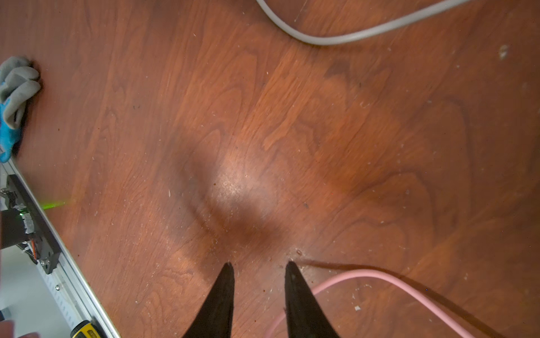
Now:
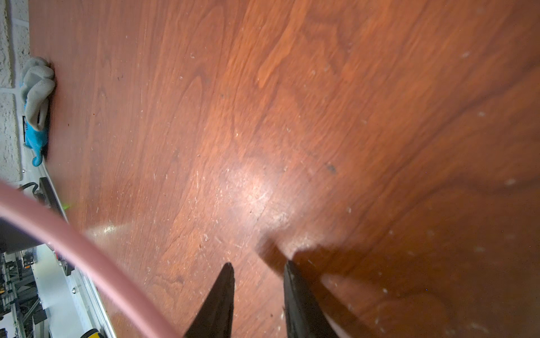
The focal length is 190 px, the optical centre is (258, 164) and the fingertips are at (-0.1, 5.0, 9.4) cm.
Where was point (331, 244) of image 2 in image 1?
[303, 247]
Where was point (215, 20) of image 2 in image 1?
[234, 97]
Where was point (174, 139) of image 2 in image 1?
[192, 168]
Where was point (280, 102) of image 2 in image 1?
[277, 162]
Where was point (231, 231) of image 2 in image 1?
[237, 238]
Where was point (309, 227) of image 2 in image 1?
[291, 237]
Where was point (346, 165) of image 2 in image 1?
[314, 205]
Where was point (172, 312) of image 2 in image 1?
[180, 296]
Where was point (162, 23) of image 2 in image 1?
[187, 81]
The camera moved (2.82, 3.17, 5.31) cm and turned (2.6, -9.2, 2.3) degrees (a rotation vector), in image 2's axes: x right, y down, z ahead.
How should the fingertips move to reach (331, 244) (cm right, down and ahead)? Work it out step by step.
In image 1: (303, 247)
Lens distortion: small, but non-square pixels can throw off triangulation
Estimated depth ≈ 8.3 cm
Right of the camera ≈ 3.2 cm
Down from the camera ≈ 3.3 cm
Offset = (right, down, depth) − fingertips = (3.2, 3.3, 8.3) − (-0.1, 5.0, 9.4) = (3.3, -1.7, -1.1) cm
If I closed now, would that point be between the fingertips? no
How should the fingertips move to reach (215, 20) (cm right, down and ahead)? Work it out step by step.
In image 1: (234, 97)
Lens distortion: small
Without the rotation = (234, 97) rotated by (-2.6, 9.2, -2.3) degrees = (262, 107)
Parallax in y = 107 − 20 = 87 px
Pixels from centre = 107 − 164 = -57 px
Depth = (focal length × move down − pixels from centre × move ahead) ÷ parallax = (190 × 3.17 − (-57) × 5.31) ÷ 87 = (602.3 − (-302.67)) ÷ 87 = 904.97 ÷ 87 = 10.4 cm
Right of the camera ≈ -2.3 cm
Down from the camera ≈ -7.4 cm
Offset = (right, down, depth) − fingertips = (-2.3, -7.4, 10.4) − (-0.1, 5.0, 9.4) = (-2.2, -12.4, 1.0) cm
If I closed now, would that point be between the fingertips? no
